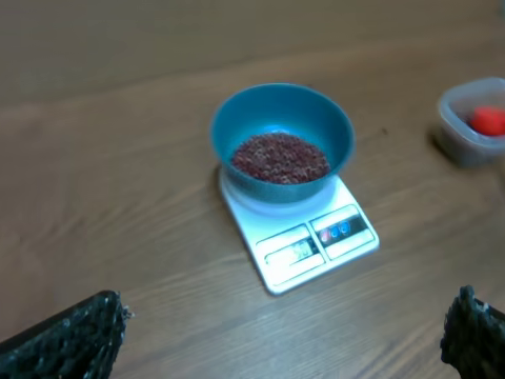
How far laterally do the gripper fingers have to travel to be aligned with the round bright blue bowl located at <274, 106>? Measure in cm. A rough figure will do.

2cm to the left

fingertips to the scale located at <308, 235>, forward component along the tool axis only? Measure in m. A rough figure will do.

0.28m

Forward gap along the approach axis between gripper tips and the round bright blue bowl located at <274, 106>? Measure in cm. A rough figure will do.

40cm

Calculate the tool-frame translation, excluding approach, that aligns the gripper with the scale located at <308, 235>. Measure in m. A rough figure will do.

0.02m to the right, 0.16m down

